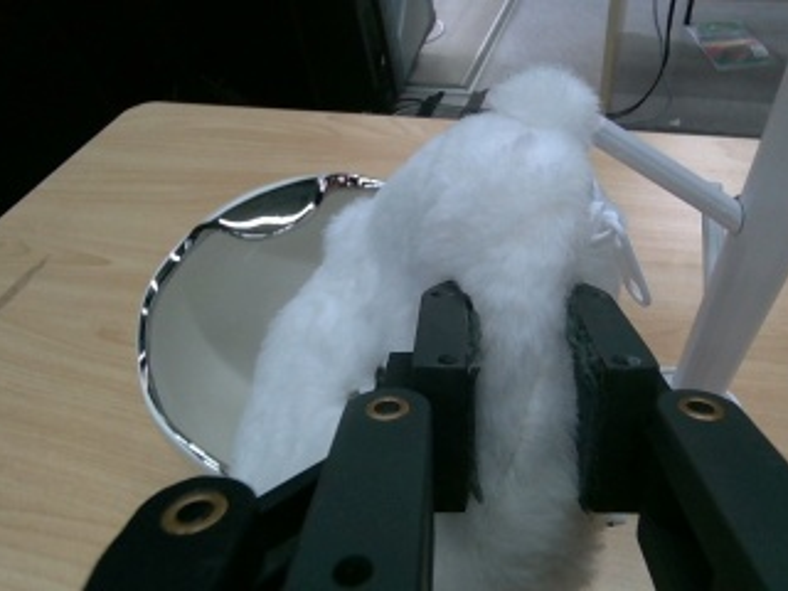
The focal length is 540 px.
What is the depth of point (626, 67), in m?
1.641
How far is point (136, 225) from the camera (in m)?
0.391
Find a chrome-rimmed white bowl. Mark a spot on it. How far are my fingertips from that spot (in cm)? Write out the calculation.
Where the fingertips would meet: pixel (511, 326), depth ≈ 11.2 cm
Chrome-rimmed white bowl: pixel (242, 262), depth ≈ 23.0 cm
Forward = object depth − fingertip depth = 23.0 − 11.2 = 11.8 cm
Right of the fingertips ≈ -10.7 cm
Down from the fingertips ≈ -2.1 cm
Total distance = √(forward² + right² + down²) = √(11.8² + (-10.7)² + (-2.1)²) = 16.1 cm
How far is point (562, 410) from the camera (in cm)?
7.8
